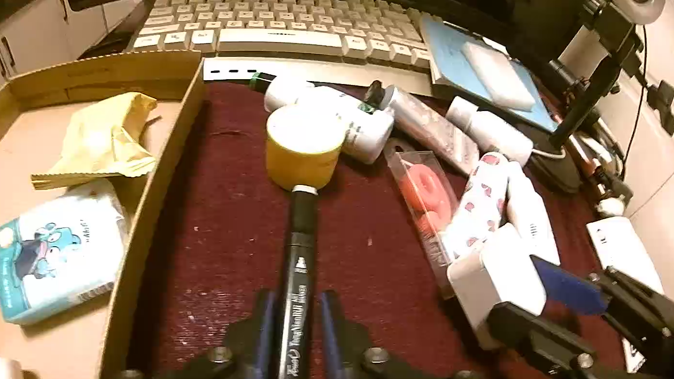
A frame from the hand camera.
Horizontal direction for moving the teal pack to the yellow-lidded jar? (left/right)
Right
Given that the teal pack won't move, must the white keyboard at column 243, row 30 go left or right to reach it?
Left
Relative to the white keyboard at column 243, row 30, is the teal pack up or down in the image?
Down
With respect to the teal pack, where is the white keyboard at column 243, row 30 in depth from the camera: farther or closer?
Farther
